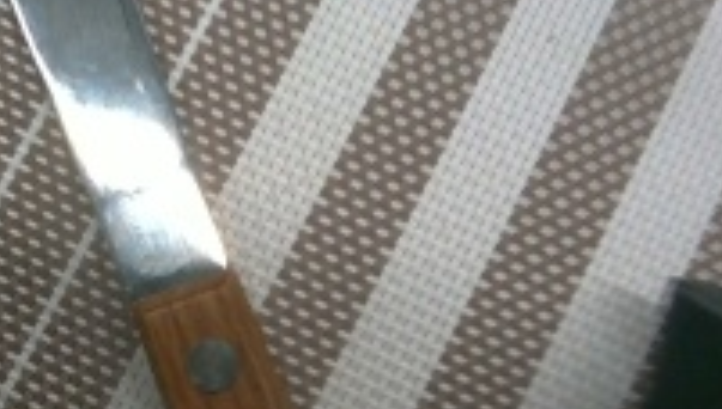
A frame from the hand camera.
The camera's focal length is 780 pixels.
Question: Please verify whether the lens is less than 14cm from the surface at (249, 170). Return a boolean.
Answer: true

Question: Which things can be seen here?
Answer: A wooden-handled metal utensil that looks like a knife, a striped woven mat and a dark blurry shape at the corner.

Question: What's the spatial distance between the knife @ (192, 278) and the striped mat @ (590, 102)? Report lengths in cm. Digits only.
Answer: 5.7

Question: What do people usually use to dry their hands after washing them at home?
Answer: A towel

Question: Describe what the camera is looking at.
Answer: A metal blade or flat utensil with a wooden handle lies on a woven surface with brown and white stripes. Light reflects brightly off the metal. A dark, blurry shape sits in the lower right corner.

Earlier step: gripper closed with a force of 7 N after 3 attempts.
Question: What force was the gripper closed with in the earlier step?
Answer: 7 N

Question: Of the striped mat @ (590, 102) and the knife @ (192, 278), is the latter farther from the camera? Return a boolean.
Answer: false

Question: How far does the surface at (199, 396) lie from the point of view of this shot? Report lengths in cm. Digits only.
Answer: 7.8

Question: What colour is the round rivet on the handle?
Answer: Grey

